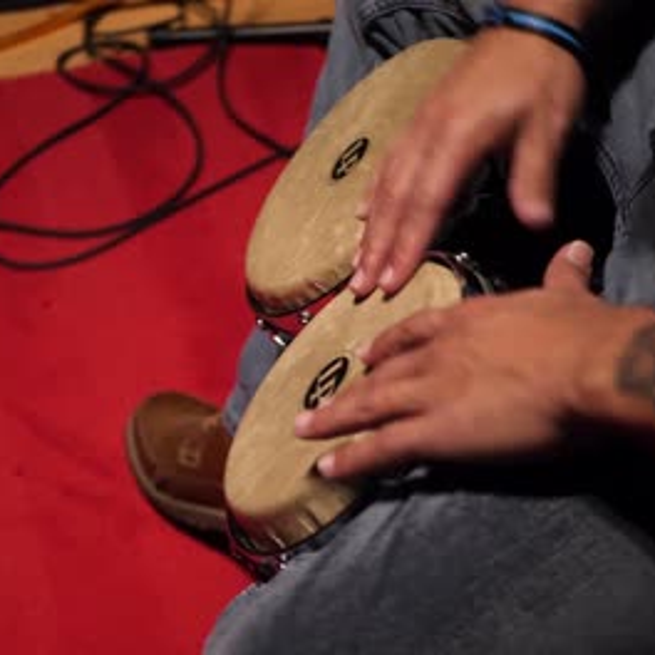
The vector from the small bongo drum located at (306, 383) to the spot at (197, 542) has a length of 322 mm.
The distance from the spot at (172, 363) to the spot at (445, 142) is 491 mm.
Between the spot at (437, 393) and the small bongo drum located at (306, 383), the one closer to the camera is the spot at (437, 393).
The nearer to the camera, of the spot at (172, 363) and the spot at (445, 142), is the spot at (445, 142).
